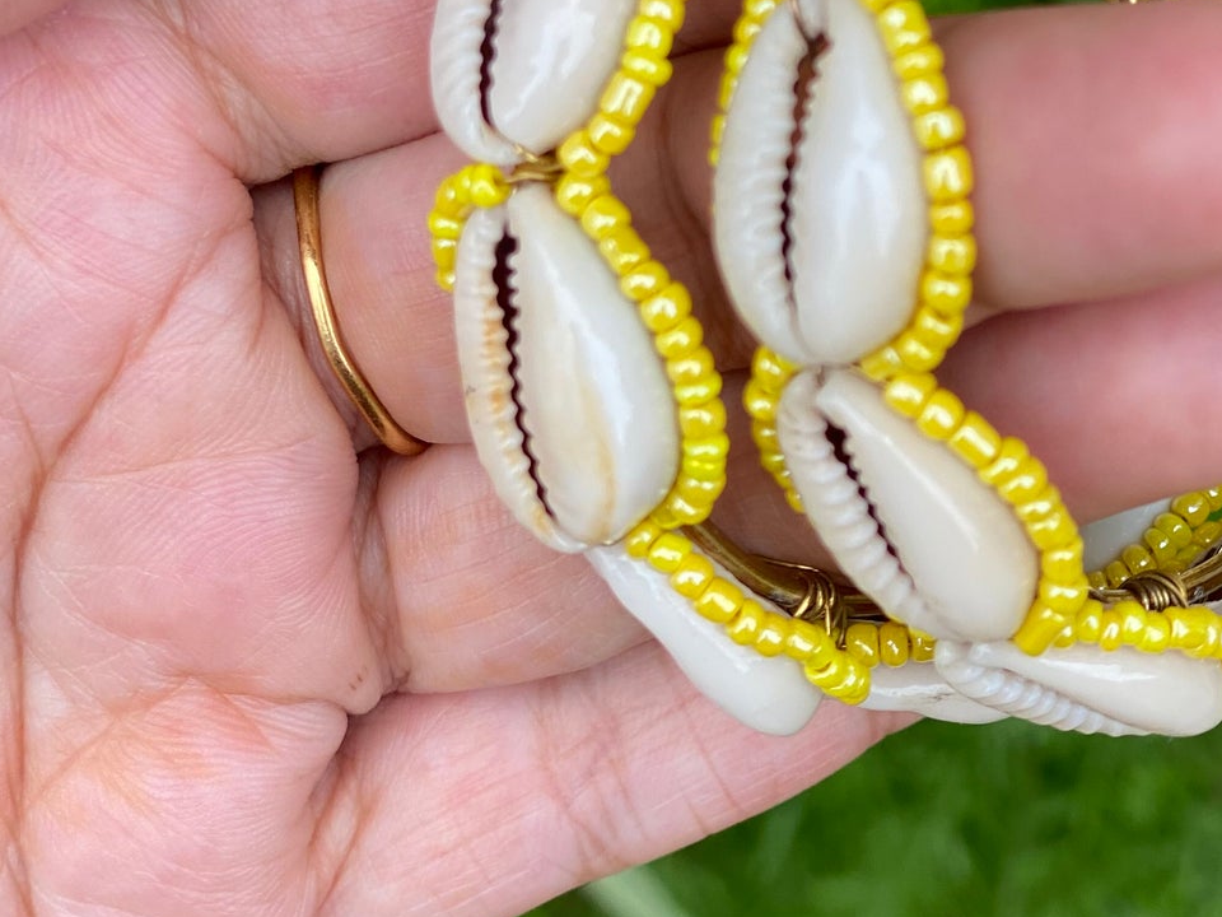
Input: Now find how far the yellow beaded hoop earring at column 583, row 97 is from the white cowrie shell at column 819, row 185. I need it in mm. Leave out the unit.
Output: 15
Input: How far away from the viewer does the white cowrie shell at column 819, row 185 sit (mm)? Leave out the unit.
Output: 121
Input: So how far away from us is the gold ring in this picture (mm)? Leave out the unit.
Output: 154
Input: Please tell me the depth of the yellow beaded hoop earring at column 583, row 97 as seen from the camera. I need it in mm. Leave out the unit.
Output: 127
